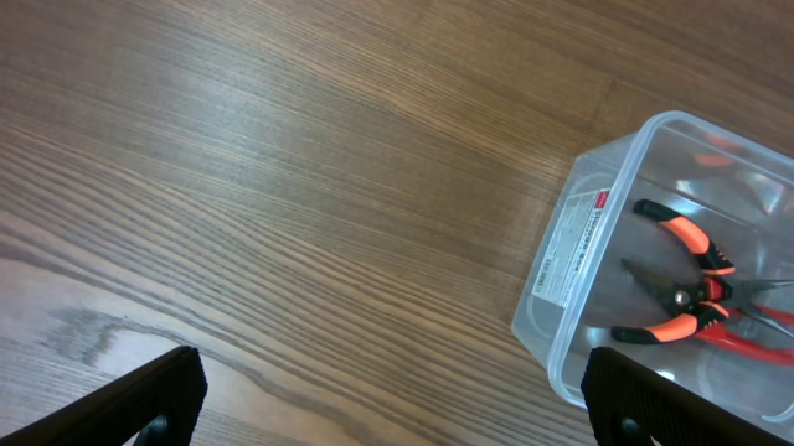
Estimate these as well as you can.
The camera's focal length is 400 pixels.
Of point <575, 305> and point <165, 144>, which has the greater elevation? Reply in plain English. The one that's higher is point <575, 305>.
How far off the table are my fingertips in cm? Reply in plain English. The tool tip's height over the table is 22.4 cm.
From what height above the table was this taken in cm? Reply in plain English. The camera is 31.8 cm above the table.
